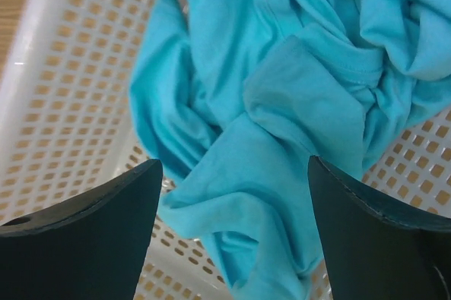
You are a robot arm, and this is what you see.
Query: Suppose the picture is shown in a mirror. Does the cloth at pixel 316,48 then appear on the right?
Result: No
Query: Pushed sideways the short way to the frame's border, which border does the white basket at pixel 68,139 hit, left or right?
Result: Left
